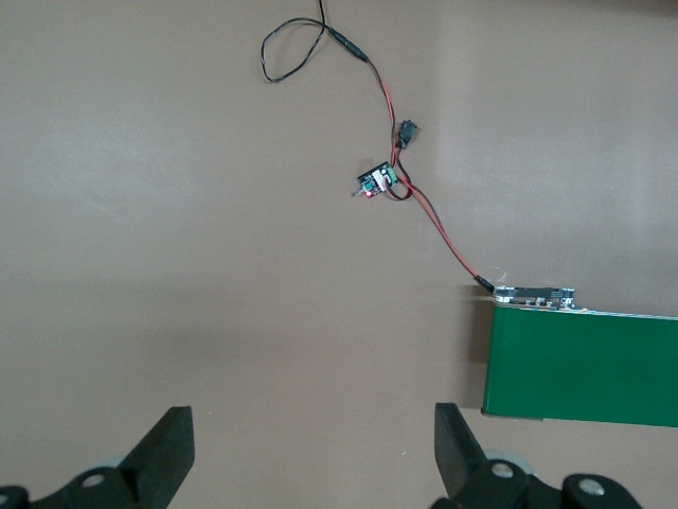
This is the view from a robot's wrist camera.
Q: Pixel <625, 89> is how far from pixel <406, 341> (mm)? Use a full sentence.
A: The straight-line distance between pixel <406, 341> and pixel <625, 89> is 485 mm.
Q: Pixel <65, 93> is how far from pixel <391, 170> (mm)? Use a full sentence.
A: The straight-line distance between pixel <391, 170> and pixel <65, 93> is 486 mm.
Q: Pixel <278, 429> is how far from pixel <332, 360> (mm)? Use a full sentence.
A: The straight-line distance between pixel <332, 360> and pixel <278, 429> is 139 mm.
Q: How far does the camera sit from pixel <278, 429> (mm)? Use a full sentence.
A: Pixel <278, 429> appears at a camera distance of 631 mm.
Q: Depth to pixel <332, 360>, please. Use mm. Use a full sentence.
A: The z-distance from the camera to pixel <332, 360> is 622 mm.
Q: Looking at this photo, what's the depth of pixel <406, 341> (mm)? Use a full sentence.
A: Measured from the camera, pixel <406, 341> is 619 mm away.
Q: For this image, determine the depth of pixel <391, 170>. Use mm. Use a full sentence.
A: The camera is separated from pixel <391, 170> by 590 mm.
